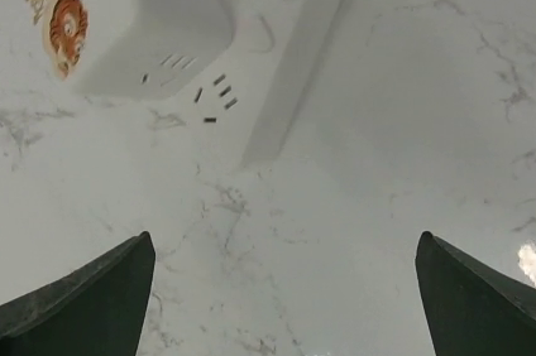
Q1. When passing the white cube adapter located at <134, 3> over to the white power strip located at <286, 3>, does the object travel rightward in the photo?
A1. yes

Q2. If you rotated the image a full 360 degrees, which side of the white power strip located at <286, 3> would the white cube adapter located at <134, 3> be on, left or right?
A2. left

